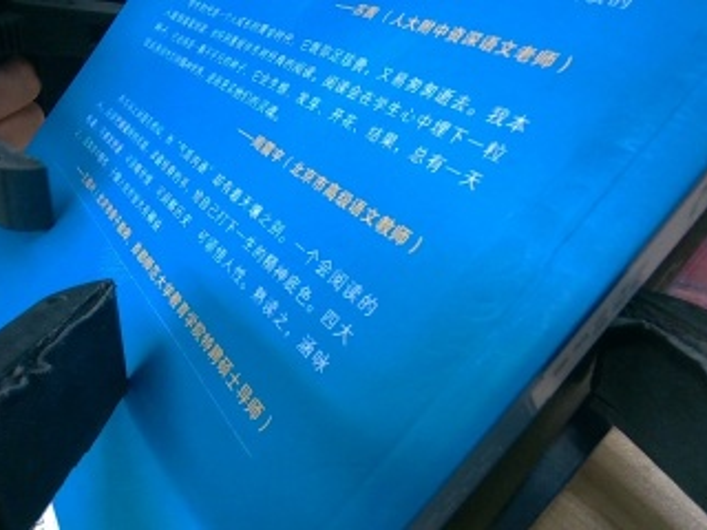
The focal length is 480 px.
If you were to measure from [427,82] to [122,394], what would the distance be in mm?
76

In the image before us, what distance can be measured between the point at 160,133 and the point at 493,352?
0.10 m

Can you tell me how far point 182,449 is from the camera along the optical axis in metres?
0.07

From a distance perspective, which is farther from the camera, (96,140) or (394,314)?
(96,140)

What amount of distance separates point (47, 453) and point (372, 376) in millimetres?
45

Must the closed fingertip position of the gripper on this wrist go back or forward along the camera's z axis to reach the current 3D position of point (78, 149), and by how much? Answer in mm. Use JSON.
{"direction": "forward", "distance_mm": 24}

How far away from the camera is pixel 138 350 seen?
86mm

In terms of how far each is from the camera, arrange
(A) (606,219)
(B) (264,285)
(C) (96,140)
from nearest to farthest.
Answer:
(A) (606,219)
(B) (264,285)
(C) (96,140)

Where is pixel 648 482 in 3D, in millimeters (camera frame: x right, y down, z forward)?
(78, 58, 133)

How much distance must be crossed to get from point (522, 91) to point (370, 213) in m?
0.03

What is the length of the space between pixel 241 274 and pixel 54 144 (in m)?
0.10

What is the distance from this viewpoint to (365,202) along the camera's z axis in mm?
81

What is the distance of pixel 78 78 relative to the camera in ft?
0.51

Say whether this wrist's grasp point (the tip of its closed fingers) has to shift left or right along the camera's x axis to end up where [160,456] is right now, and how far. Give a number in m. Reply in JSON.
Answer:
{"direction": "left", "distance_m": 0.029}

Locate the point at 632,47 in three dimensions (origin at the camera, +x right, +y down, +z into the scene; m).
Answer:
(0.039, -0.031, 0.070)

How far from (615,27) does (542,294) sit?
4.2cm

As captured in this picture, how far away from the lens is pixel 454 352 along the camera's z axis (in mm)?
66

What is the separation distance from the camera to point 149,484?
7.1 centimetres

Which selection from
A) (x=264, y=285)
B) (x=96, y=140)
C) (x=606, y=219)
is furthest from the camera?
(x=96, y=140)

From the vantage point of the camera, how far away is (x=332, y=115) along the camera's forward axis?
9.3 cm

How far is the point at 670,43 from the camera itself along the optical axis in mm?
68

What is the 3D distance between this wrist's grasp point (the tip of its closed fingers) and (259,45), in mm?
63

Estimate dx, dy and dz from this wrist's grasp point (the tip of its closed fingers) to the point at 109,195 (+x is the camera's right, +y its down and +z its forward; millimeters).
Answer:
(-63, -25, 7)

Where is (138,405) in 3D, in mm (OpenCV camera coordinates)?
(-36, 24, 78)

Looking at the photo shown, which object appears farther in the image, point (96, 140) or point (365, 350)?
point (96, 140)

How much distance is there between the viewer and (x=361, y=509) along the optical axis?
64 millimetres
